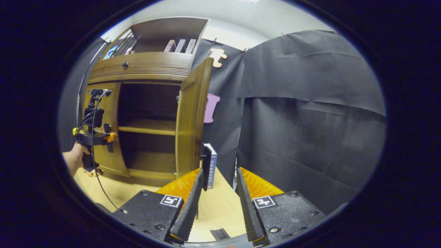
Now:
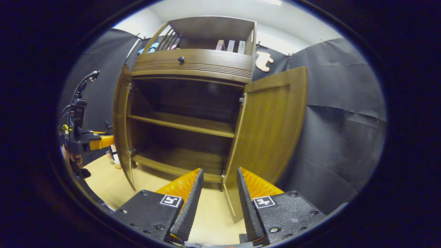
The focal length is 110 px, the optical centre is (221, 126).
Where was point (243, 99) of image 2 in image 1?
[178, 96]
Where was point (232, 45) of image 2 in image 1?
[181, 44]
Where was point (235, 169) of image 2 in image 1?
[181, 165]
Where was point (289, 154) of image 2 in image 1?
[197, 147]
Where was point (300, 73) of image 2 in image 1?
[203, 66]
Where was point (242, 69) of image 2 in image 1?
[180, 68]
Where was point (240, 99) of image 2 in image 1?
[177, 97]
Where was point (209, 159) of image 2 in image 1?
[165, 159]
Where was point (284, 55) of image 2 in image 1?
[240, 51]
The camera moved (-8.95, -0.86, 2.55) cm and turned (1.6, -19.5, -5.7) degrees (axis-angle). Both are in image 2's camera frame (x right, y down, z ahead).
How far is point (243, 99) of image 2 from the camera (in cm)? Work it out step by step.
Match in image 1: (178, 96)
Lens distortion: too large to triangulate
Estimated depth ≈ 39.9 cm
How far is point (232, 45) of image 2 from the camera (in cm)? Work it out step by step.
Match in image 1: (181, 44)
Lens distortion: too large to triangulate
Estimated depth ≈ 56.5 cm
